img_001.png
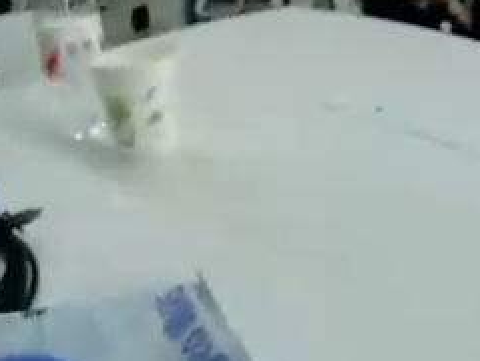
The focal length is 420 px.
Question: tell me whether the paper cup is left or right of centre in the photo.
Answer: left

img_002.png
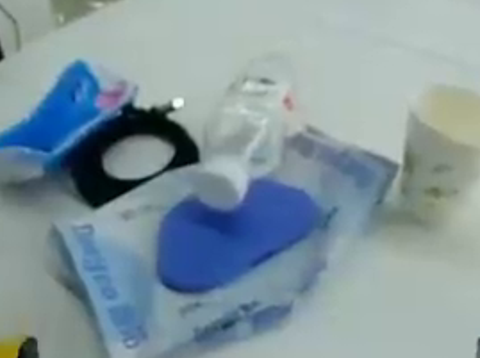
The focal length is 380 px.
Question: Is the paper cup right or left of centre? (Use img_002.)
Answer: right

